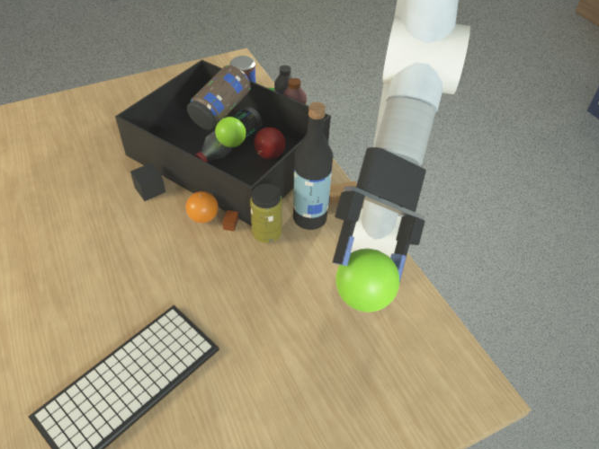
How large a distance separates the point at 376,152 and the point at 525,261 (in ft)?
5.441

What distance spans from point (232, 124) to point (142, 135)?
0.673 ft

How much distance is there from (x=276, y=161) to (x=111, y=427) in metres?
0.707

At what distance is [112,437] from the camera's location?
2.863 feet

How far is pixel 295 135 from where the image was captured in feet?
4.513

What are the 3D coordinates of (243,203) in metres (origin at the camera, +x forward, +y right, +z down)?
(1.155, -0.120, -0.045)

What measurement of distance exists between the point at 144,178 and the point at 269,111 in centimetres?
36.8

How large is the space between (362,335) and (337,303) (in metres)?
0.082

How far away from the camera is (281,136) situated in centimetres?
129.4

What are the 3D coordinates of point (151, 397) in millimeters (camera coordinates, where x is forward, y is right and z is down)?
(917, -249, 291)

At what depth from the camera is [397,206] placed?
0.665 metres

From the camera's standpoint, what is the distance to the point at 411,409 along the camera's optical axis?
932 millimetres

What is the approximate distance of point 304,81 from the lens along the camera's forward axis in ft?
9.339

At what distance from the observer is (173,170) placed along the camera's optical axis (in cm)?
124.2

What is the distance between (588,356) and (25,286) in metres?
1.719

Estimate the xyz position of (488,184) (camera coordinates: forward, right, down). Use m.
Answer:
(2.369, 0.820, -0.174)

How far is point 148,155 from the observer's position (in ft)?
4.156

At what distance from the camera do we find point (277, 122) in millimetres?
1385
